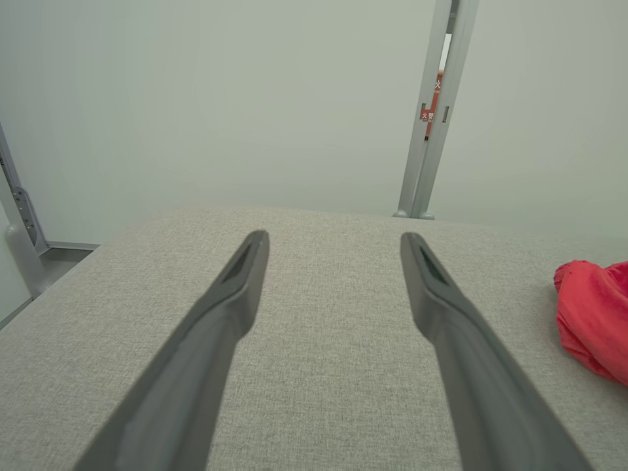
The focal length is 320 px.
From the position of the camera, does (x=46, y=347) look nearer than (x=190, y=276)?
Yes

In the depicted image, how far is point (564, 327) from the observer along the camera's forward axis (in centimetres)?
25.5

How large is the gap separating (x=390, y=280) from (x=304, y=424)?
6.59 inches

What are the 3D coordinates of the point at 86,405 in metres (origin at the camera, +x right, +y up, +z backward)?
(-0.153, -0.115, -0.217)

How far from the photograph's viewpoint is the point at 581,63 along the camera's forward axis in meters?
0.61

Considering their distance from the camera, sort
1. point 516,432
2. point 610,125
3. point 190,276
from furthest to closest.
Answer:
1. point 610,125
2. point 190,276
3. point 516,432

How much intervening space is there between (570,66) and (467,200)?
34.6 cm

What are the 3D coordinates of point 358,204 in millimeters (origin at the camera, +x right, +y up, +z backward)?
(113, 79, -802)

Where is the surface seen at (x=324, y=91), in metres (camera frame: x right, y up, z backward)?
(0.023, 0.309, -0.673)

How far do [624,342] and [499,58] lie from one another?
0.62 meters

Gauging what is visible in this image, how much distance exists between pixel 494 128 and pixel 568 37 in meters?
0.21

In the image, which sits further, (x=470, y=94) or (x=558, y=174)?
(x=558, y=174)

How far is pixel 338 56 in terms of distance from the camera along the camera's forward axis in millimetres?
640

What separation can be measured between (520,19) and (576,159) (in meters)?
0.35

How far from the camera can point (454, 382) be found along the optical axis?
2.70 inches

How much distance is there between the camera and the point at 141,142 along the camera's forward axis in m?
0.74

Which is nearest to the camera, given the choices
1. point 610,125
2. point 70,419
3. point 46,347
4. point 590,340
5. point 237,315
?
point 237,315

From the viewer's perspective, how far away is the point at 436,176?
0.76 m

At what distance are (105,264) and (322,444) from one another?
0.991 ft

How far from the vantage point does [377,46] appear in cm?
62.8

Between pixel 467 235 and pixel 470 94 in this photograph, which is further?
pixel 470 94

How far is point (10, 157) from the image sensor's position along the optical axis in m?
0.77

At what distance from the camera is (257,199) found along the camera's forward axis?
31.74 inches
